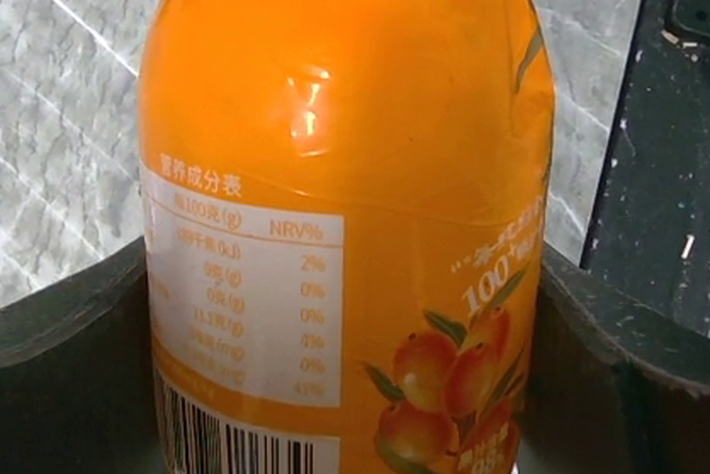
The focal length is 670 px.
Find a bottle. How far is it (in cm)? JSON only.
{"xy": [345, 104], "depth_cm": 7.6}
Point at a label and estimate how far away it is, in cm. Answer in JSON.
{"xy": [243, 277], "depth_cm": 8.1}
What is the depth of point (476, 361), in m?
0.088
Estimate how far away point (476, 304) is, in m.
0.086
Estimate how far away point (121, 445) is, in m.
0.098
